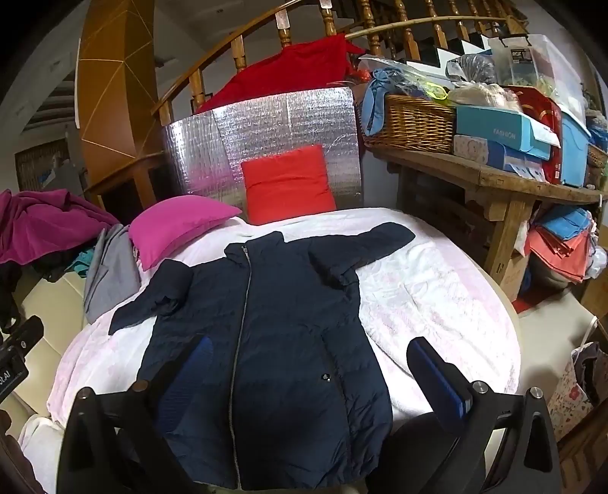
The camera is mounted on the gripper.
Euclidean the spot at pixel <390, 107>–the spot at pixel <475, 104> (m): 0.32
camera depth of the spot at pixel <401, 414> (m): 0.27
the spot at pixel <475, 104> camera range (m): 0.49
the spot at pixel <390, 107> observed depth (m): 0.67
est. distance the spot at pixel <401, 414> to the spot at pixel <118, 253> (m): 1.03
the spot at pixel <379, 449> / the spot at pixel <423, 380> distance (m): 0.23
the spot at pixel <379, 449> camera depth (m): 0.22
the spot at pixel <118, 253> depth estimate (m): 0.70
